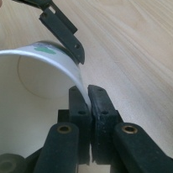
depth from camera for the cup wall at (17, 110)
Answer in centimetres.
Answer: 14.0 centimetres
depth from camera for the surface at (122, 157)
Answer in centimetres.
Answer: 6.6 centimetres
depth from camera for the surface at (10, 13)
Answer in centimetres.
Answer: 29.4 centimetres
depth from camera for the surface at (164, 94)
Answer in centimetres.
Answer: 19.1 centimetres
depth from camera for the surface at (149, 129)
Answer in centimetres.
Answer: 17.5 centimetres
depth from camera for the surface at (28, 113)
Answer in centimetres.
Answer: 14.8 centimetres
